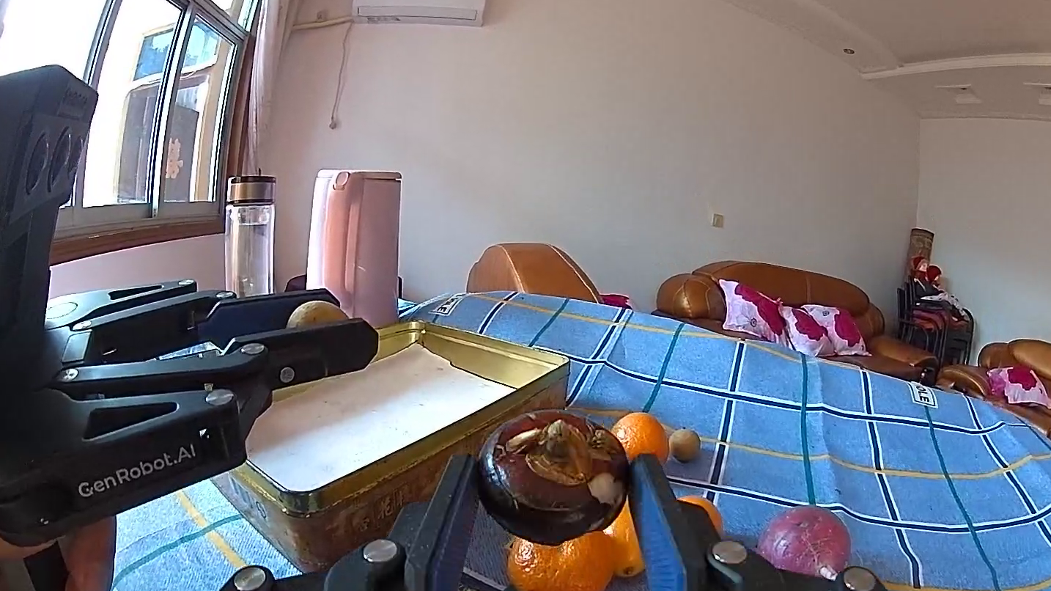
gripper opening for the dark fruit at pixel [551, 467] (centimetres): 3.7
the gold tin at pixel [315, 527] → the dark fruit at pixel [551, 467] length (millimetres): 136
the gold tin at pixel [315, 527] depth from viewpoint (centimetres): 17.3
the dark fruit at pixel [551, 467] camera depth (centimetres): 10.7
